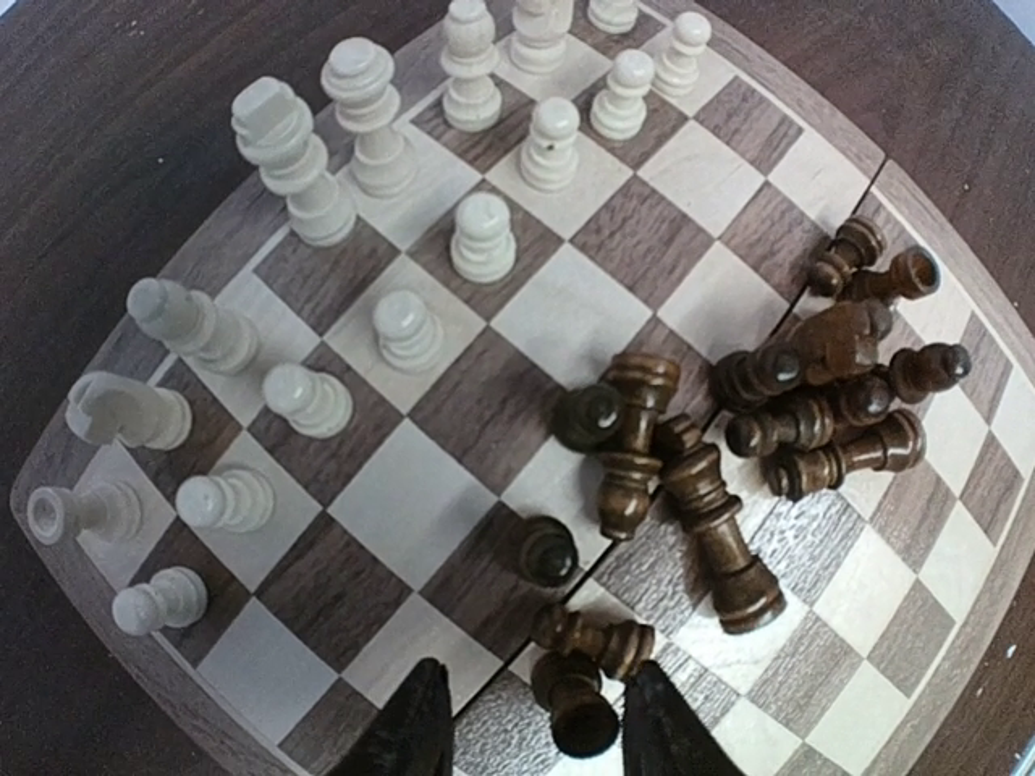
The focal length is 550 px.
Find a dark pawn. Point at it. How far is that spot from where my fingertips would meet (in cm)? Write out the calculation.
Where the fingertips would meet: at (538, 686), depth ≈ 9.3 cm
Dark pawn: at (547, 556), depth ≈ 10.1 cm
Ahead = object depth - fingertip depth = 10.1 - 9.3 = 0.8 cm
Right of the fingertips ≈ 0.2 cm
Down from the fingertips ≈ -2.4 cm
Distance = √(ahead² + right² + down²) = √(0.8² + 0.2² + (-2.4)²) = 2.5 cm
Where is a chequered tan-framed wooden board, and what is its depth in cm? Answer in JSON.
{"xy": [673, 246], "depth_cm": 14.1}
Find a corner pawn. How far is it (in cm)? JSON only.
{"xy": [620, 109], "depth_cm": 13.5}
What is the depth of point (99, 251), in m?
0.152
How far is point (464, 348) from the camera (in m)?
0.133
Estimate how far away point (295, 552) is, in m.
0.123
